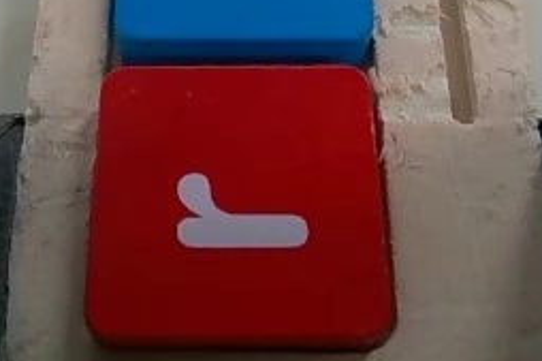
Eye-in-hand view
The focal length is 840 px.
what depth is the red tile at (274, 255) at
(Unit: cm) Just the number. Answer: 9
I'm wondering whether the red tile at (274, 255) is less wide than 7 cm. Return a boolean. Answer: True
